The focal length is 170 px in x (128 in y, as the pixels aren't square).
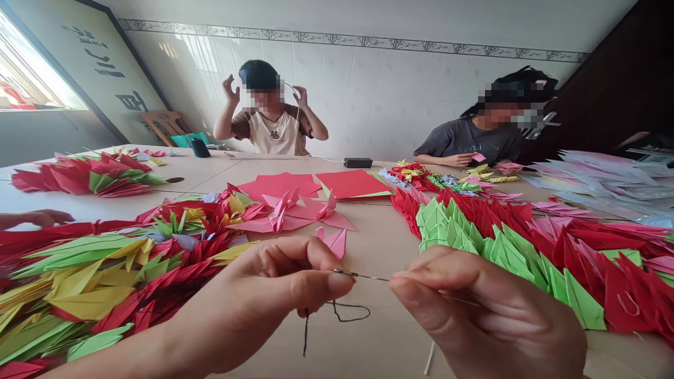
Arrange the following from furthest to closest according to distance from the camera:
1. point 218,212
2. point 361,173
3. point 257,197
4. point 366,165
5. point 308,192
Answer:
point 366,165 > point 361,173 > point 308,192 > point 257,197 > point 218,212

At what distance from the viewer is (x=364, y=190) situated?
0.563 m

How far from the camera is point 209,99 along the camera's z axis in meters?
1.806

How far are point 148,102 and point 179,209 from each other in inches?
76.27

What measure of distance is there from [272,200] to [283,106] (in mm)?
856

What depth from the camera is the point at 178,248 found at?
30.4 centimetres

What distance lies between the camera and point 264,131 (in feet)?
3.343

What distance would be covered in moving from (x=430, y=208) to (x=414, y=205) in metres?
0.052

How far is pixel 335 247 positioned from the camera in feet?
0.995

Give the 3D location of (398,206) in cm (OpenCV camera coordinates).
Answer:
(19.2, 6.2, 47.8)

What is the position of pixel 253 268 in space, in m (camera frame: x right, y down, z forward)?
(-0.050, 0.066, 0.106)

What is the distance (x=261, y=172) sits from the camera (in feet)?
2.288

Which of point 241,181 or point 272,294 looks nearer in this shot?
point 272,294

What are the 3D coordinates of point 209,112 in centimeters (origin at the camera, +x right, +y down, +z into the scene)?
(-134.5, -113.9, 182.6)

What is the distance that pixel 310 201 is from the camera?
1.463ft

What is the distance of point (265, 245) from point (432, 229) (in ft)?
1.234

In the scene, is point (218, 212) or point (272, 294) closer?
point (272, 294)

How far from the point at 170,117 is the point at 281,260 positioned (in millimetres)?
2337

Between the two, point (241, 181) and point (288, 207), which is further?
point (241, 181)

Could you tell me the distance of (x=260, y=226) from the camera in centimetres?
36.7

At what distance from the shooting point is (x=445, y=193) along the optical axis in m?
0.534

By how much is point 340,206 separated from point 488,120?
3.194 feet

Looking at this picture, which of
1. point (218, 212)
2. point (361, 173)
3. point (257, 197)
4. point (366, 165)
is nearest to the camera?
point (218, 212)
